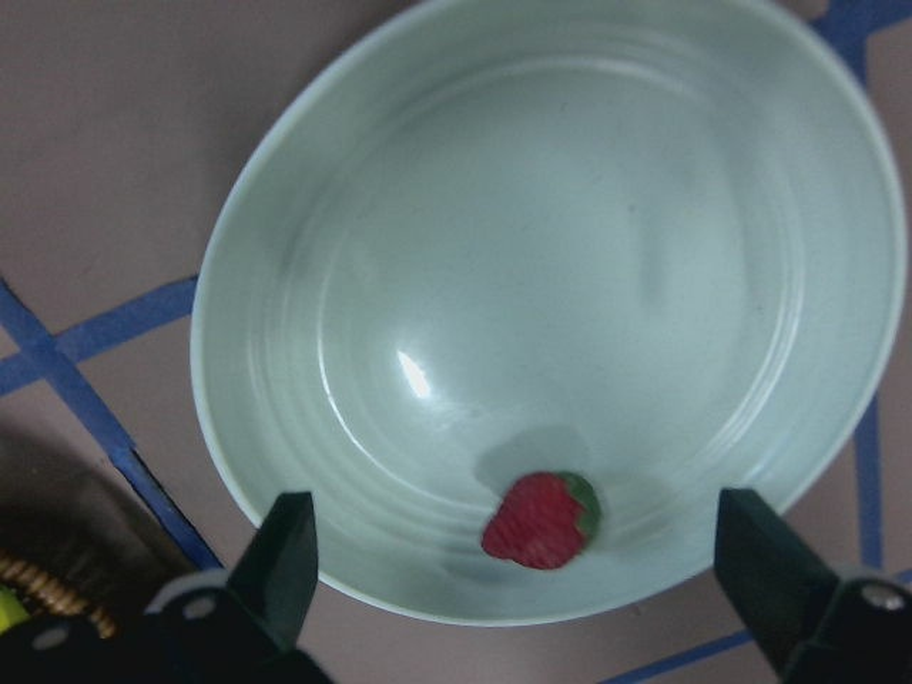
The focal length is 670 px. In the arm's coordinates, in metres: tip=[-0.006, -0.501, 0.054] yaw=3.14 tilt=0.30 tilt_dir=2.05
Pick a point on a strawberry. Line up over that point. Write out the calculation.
Strawberry: pixel (546, 519)
Where the gripper would land: (484, 393)
Offset right in the image ≈ 0.018 m
Offset up in the image ≈ -0.044 m
Image right, in the arm's axes = (cos(yaw), sin(yaw)) = (cos(3.14), sin(3.14)) = (-1.000, 0.002)
Image up, in the arm's axes = (-sin(yaw), cos(yaw)) = (-0.002, -1.000)
Move = offset right × image right + offset up × image up = 0.018 × (-1.000, 0.002) + (-0.044) × (-0.002, -1.000) = (-0.018, 0.044) m
Goal = tip + move = (-0.006, -0.501) + (-0.018, 0.044) = (-0.024, -0.457) m
Distance to move = √((-0.018)² + 0.044²) = 0.048 m
Lined up already (within 0.02 m)? 0.048 ≥ 0.02, so no
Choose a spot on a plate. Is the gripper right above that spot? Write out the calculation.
Plate: pixel (587, 235)
Where the gripper would land: (484, 393)
Offset right in the image ≈ 0.030 m
Offset up in the image ≈ 0.048 m
Image right, in the arm's axes = (cos(yaw), sin(yaw)) = (cos(3.14), sin(3.14)) = (-1.000, 0.002)
Image up, in the arm's axes = (-sin(yaw), cos(yaw)) = (-0.002, -1.000)
Move = offset right × image right + offset up × image up = 0.030 × (-1.000, 0.002) + 0.048 × (-0.002, -1.000) = (-0.030, -0.048) m
Goal = tip + move = (-0.006, -0.501) + (-0.030, -0.048) = (-0.036, -0.549) m
Distance to move = √((-0.030)² + (-0.048)²) = 0.057 m
Lined up (within 0.02 m)? 0.057 ≥ 0.02, so no
